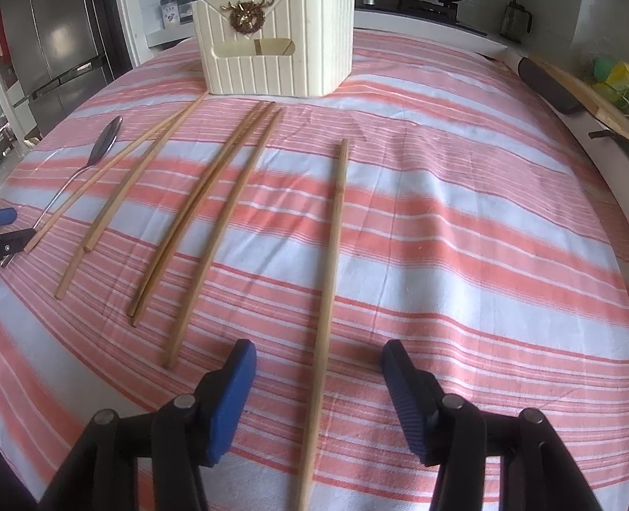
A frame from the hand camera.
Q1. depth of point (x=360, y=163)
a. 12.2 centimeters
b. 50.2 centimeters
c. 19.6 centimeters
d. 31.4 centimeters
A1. c

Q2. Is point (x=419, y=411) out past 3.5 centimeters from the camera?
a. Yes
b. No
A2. a

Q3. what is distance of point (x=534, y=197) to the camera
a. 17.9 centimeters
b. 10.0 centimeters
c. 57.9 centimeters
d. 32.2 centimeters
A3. a

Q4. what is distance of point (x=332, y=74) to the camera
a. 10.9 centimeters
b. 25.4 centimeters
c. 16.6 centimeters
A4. b

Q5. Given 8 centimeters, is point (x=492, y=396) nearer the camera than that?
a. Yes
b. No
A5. b

